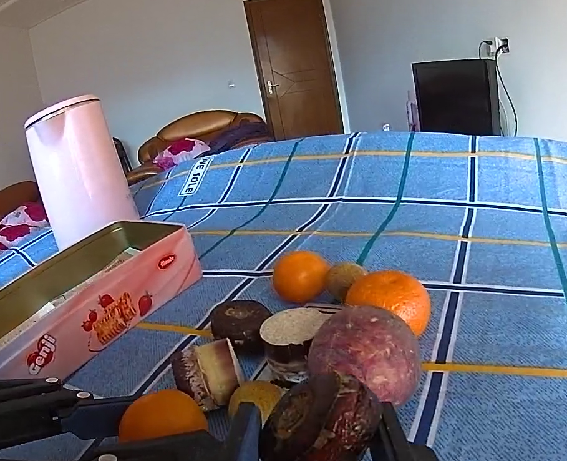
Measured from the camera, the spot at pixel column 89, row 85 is 390.8 centimeters away.
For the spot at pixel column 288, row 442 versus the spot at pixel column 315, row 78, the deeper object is the spot at pixel column 315, row 78.
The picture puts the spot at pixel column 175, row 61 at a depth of 398.5 centimeters.
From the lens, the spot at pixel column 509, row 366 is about 15.7 centimeters away.
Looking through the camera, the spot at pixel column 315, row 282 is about 24.7 centimeters away.
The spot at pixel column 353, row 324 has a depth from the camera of 14.9 centimeters.
